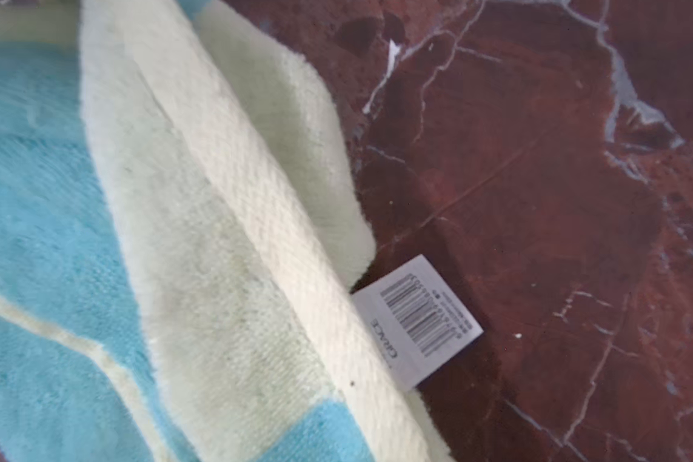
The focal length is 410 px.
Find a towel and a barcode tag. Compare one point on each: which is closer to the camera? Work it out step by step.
Towel: pixel (87, 183), depth ≈ 10.0 cm
Barcode tag: pixel (423, 327), depth ≈ 13.0 cm
Comparison: 10.0 < 13.0
Closer to the camera: towel
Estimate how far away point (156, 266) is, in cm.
9.4
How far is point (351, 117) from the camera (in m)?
0.144
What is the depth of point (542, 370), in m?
0.125
